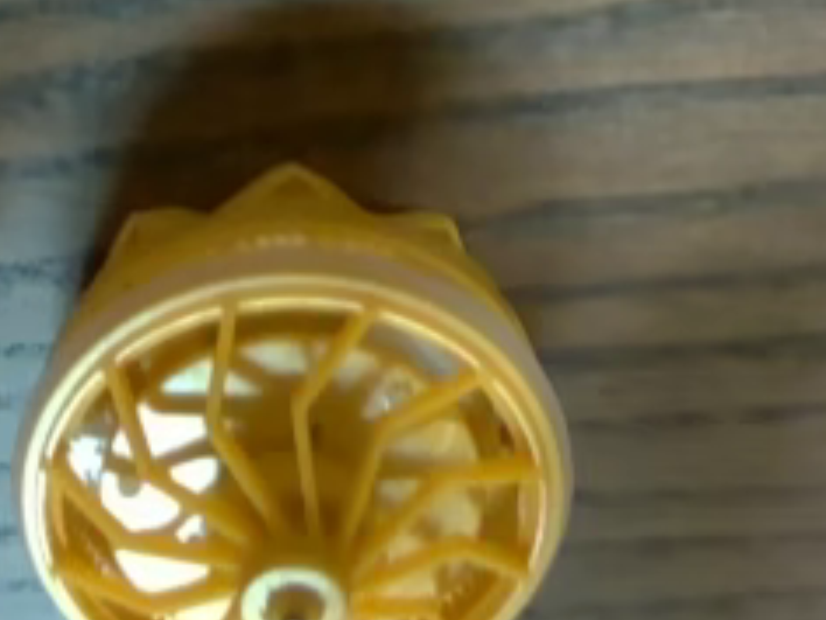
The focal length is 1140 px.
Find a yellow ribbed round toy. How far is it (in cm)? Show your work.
Location: (292, 453)
Endpoints: (51, 368), (559, 537)
Apparent size = √((559 - 51)² + (537 - 368)²) = 535 px
Physical size ≈ 4.9 cm
Distance from the camera = focal length × physical size / apparent size = 1140 × 4.9 / 535 = 10.4 cm
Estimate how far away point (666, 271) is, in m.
0.122
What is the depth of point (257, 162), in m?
0.116
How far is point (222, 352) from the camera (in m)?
0.096
